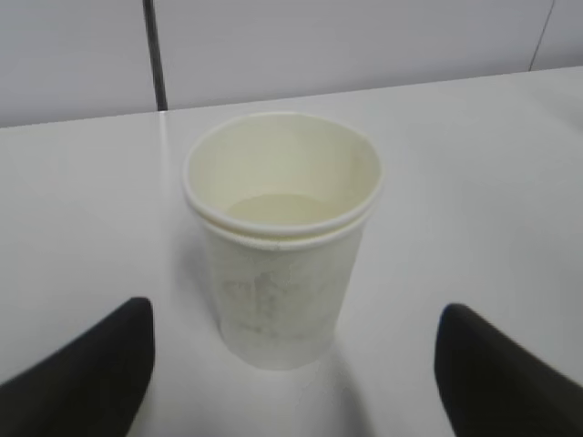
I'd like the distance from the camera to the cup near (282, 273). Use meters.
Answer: 0.14 m or so.
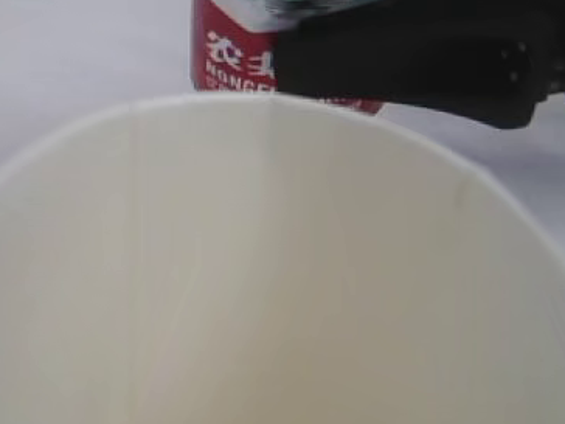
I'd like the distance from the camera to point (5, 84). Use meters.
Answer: 0.31 m or so.
